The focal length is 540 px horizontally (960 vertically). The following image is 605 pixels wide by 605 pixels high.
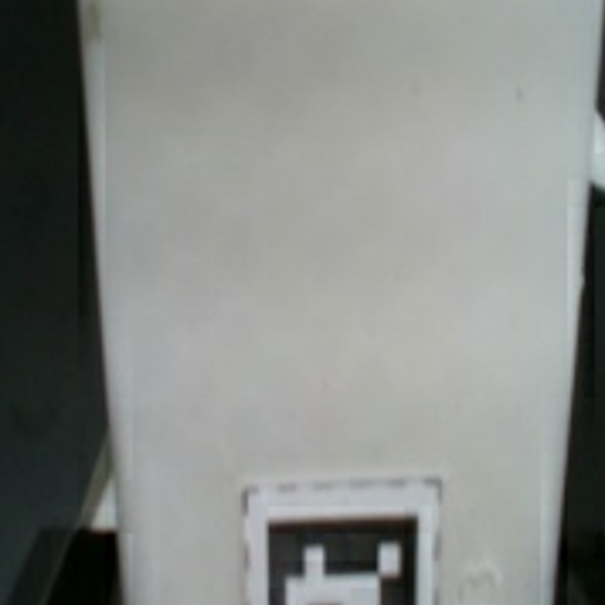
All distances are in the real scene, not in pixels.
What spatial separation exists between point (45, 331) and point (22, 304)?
1.2cm

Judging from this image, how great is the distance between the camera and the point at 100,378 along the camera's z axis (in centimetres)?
24.2

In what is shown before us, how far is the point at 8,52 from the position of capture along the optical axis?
0.216m

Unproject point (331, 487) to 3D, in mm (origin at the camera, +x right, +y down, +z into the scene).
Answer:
(4, 13, 67)

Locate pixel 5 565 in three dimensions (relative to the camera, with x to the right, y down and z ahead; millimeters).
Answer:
(-139, 69, 253)

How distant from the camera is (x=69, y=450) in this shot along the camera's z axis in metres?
0.246

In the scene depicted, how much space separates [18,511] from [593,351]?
0.273 m

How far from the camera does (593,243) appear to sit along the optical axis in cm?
25.0

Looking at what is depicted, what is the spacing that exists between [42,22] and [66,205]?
0.042m

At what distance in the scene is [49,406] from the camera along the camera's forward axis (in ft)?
0.795

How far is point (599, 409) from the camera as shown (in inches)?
10.38

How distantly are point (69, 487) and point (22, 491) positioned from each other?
21 mm

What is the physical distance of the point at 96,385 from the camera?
9.54 inches

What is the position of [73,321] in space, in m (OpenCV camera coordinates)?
(-0.101, 0.005, 0.236)

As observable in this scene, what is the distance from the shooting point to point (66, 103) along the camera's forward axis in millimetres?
221

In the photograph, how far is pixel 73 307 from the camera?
0.236 metres

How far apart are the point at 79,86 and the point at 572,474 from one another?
0.821 ft
